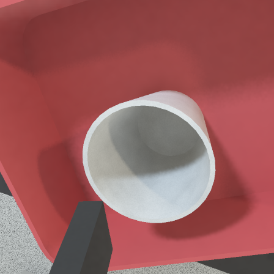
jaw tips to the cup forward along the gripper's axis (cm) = 16
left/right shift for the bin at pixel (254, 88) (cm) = 4 to the right
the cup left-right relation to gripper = left
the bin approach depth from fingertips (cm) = 17
